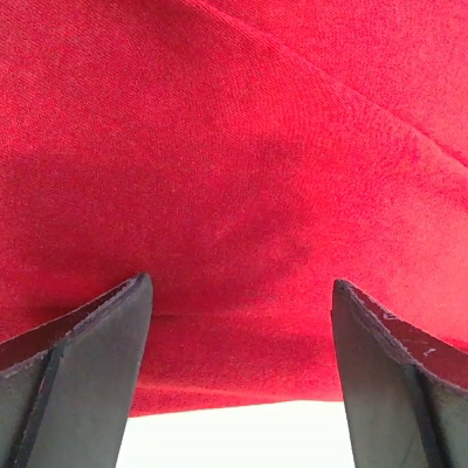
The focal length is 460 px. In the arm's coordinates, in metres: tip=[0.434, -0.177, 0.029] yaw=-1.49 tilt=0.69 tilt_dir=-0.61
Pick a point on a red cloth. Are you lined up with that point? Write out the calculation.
Red cloth: pixel (253, 128)
Spot straight below the gripper: (226, 276)
Gap right in the picture ~ 0.010 m
Gap up in the picture ~ 0.049 m
Picture right, in the arm's axes = (cos(yaw), sin(yaw)) = (cos(-1.49), sin(-1.49)) = (0.081, -0.997)
Picture up, in the arm's axes = (-sin(yaw), cos(yaw)) = (0.997, 0.081)
Move = gap right * picture right + gap up * picture up = 0.010 * (0.081, -0.997) + 0.049 * (0.997, 0.081) = (0.050, -0.006) m
Goal = tip + move = (0.434, -0.177) + (0.050, -0.006) = (0.484, -0.183) m
Length of the move = sqrt(0.050**2 + (-0.006)**2) = 0.050 m
Lined up (within 0.02 m)? 0.050 >= 0.02, so no
